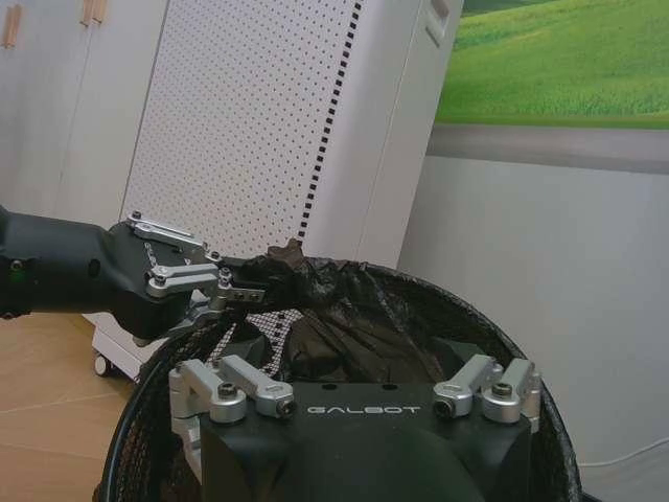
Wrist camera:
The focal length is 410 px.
1. Depth to point (633,405), please. Don't use digits.
Seventy-six centimetres.
2. If you measured from the camera, how much farther would point (31,156) be than point (430,223)? Don't use digits.
Thirty-three centimetres.
3. Which sits in front relative to the camera, point (500,35) or point (137,321)?
Point (137,321).
4. how far is point (544,307) from point (31,156) in real life
Don't use digits.
One hundred sixty centimetres.
5. So how far away from us is point (544,307) in this picture? Don't use digits.
Eighty-six centimetres.
6. what depth is point (646,477) at
Don't use digits.
Seventy-four centimetres.
